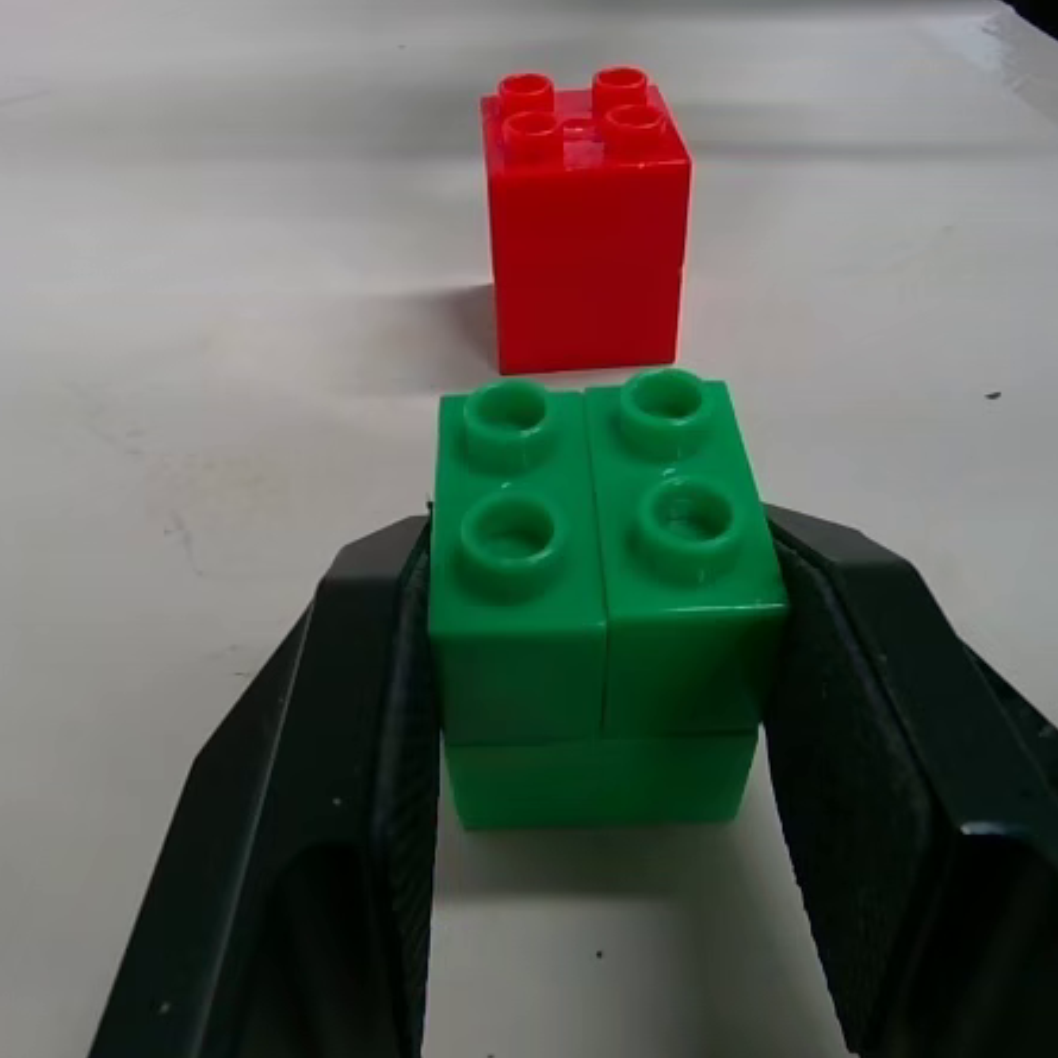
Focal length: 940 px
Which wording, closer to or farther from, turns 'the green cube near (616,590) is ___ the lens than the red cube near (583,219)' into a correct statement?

closer to

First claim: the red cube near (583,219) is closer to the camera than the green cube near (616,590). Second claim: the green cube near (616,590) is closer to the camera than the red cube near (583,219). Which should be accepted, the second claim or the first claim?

the second claim

